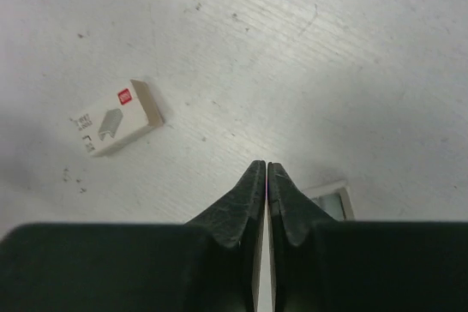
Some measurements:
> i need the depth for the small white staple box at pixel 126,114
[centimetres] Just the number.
20.6
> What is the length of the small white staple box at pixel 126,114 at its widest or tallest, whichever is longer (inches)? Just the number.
2.1
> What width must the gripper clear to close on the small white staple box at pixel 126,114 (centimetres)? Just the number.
3.1
